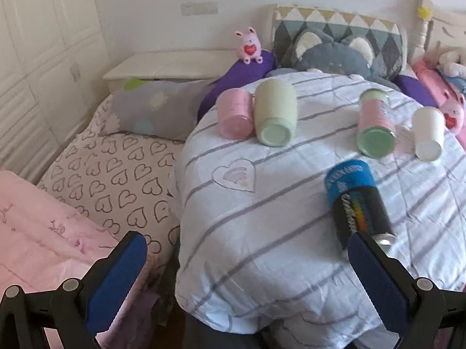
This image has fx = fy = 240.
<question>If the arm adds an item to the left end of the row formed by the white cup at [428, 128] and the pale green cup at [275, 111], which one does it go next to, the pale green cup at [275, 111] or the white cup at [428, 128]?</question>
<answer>the pale green cup</answer>
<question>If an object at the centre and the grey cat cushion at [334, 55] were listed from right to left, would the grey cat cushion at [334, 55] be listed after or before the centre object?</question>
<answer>before</answer>
